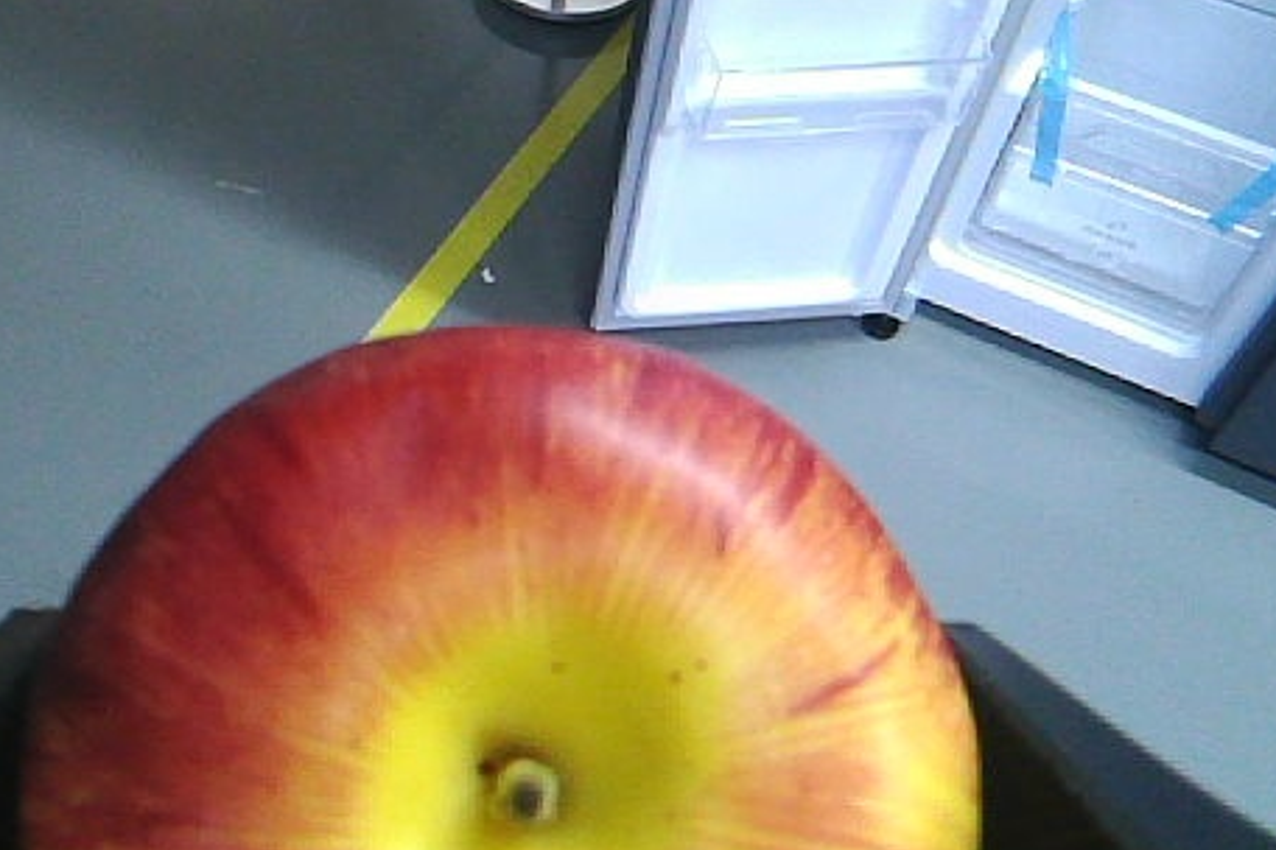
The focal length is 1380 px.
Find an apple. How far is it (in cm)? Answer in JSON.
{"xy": [502, 722], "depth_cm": 9.6}
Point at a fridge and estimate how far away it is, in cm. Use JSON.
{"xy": [1019, 40], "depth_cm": 138.8}
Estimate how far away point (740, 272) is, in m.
1.61
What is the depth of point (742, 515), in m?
0.10
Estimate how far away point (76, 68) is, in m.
1.99
